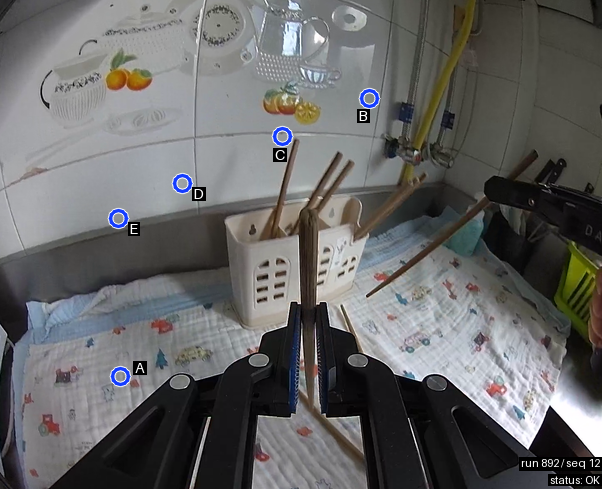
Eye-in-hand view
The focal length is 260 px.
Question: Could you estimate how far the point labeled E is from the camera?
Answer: 30.6 cm, roughly.

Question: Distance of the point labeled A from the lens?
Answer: It's 22.8 cm away.

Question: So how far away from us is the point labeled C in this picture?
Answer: Depth: 37.4 cm.

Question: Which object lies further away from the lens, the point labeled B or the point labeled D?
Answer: That would be the point labeled B.

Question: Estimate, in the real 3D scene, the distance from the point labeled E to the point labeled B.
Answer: The distance is about 46.5 cm.

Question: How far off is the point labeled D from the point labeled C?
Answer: The distance is about 16.7 cm.

